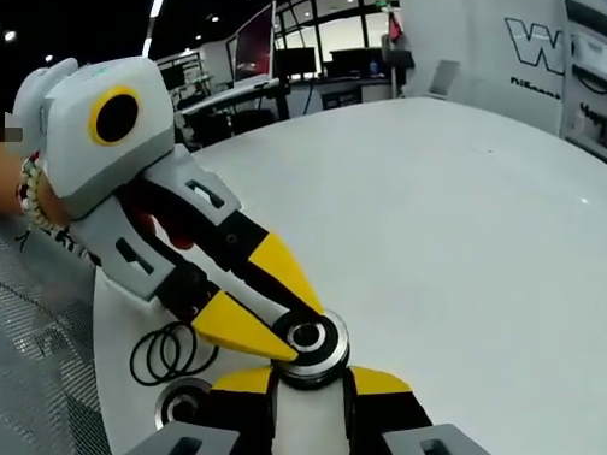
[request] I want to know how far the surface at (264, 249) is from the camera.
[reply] Around 12.5 cm
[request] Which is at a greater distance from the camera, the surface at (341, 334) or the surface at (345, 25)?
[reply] The surface at (345, 25)
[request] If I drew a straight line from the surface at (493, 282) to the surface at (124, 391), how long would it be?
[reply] Around 26.8 cm
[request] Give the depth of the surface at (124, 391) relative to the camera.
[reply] Around 11.0 cm
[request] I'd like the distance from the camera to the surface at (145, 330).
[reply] Around 15.3 cm
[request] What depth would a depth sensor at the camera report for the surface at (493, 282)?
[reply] Around 14.5 cm
